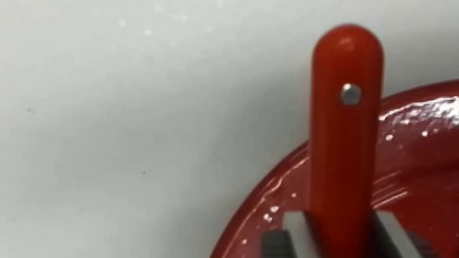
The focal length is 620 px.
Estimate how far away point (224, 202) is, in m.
0.285
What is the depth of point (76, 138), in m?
0.279
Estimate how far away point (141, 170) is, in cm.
28.2
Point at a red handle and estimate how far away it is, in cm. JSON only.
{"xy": [344, 134], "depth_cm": 15.2}
